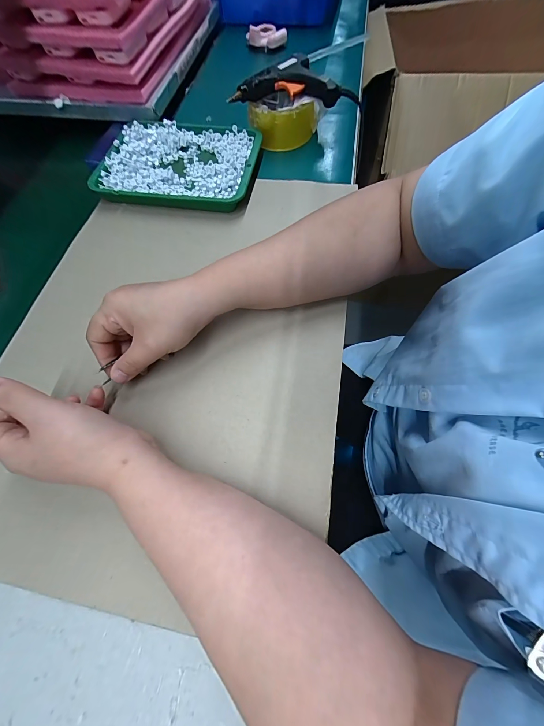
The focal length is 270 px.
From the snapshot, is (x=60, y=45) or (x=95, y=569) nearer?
(x=95, y=569)

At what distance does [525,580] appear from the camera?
0.131 meters

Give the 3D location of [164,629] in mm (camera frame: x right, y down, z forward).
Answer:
(-77, 190, 196)

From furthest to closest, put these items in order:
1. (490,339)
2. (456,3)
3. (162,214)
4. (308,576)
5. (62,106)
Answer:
1. (456,3)
2. (62,106)
3. (162,214)
4. (490,339)
5. (308,576)

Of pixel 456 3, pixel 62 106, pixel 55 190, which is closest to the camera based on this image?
pixel 62 106

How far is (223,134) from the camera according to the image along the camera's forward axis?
0.411 m

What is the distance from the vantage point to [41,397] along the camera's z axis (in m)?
0.188

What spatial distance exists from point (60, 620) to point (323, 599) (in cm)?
19.9

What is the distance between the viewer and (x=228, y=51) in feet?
1.856

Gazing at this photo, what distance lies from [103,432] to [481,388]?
10.24 inches

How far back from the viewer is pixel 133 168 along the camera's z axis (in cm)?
38.9

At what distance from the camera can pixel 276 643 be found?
138mm

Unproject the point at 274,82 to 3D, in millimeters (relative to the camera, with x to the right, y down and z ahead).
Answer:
(4, -384, 377)

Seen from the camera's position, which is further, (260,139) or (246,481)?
(260,139)

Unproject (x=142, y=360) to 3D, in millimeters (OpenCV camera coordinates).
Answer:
(-111, -2, 236)

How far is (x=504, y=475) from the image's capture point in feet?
0.497

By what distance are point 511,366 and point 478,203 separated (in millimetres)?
122

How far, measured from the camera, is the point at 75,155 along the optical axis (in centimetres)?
51.2

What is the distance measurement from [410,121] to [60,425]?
74.2cm

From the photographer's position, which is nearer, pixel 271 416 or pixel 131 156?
pixel 271 416

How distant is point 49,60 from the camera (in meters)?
0.397

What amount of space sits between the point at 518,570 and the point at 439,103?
0.735 meters

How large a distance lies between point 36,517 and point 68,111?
584 millimetres
